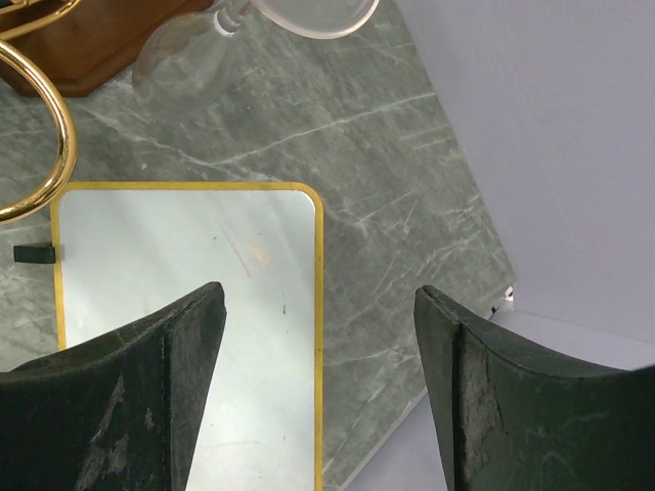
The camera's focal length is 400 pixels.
So which is further, the spot at pixel (353, 369) or the spot at pixel (266, 470)?
Answer: I think the spot at pixel (353, 369).
So which is further, the spot at pixel (507, 131) or the spot at pixel (452, 333)?
Answer: I think the spot at pixel (507, 131).
So which is further, the spot at pixel (517, 385) or the spot at pixel (634, 87)?
Answer: I think the spot at pixel (634, 87).
Is the spot at pixel (53, 175) less than 0.06 meters from the camera?
Answer: no
Please give distance of the spot at pixel (266, 470) from the spot at pixel (53, 175).
Answer: Around 0.286 meters, point to point.
